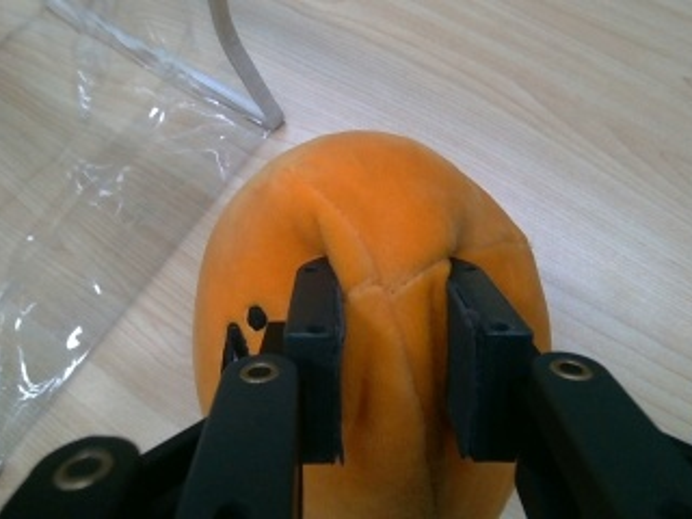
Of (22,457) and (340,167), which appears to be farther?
(22,457)

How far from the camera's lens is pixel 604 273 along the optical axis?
25.1cm

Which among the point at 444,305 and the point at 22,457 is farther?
the point at 22,457

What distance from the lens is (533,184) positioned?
0.268m

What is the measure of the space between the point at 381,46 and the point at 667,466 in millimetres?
297

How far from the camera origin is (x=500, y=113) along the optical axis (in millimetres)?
283

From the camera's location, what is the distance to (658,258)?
0.826ft

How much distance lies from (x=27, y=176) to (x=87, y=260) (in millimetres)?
72

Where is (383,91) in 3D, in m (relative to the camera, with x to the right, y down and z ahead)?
(0.023, -0.104, 0.291)

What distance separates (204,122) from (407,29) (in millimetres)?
144

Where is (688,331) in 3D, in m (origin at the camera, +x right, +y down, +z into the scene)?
(0.176, 0.037, 0.240)

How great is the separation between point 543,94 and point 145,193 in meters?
0.247

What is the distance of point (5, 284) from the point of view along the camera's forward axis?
264mm

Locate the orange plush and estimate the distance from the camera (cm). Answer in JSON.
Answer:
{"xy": [364, 217], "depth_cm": 9.3}

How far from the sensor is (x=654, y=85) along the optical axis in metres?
0.284

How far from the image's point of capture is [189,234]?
26.8 cm

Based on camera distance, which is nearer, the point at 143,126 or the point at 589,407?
the point at 589,407

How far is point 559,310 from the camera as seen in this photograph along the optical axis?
0.807 ft
